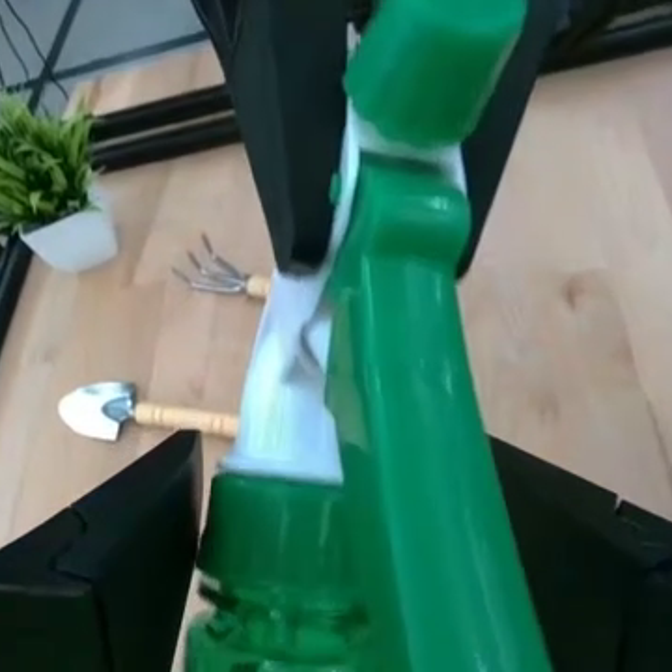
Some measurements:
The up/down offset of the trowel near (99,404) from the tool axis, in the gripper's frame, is 149 mm down.
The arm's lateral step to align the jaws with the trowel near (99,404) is 135 mm to the left.
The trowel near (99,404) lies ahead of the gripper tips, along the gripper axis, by 325 mm.
